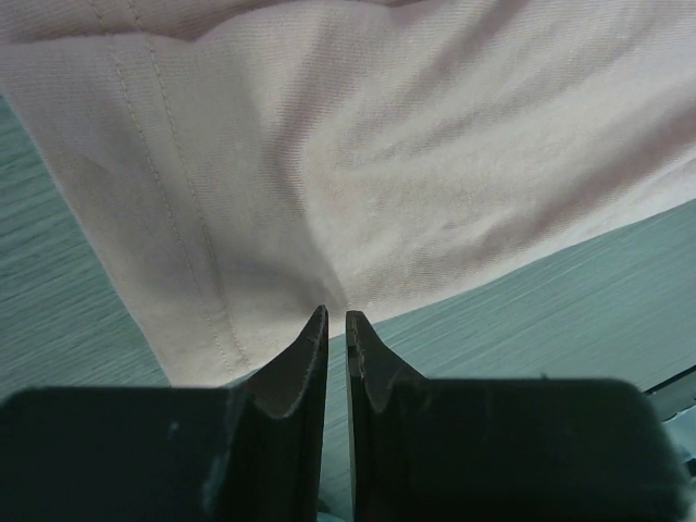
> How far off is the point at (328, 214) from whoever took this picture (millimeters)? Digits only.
135
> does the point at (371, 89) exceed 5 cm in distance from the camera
yes
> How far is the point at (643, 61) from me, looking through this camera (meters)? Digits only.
0.140
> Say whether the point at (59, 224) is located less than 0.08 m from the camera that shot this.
no
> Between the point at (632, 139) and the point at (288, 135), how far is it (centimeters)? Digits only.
13.5
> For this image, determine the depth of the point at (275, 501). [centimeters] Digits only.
5.3
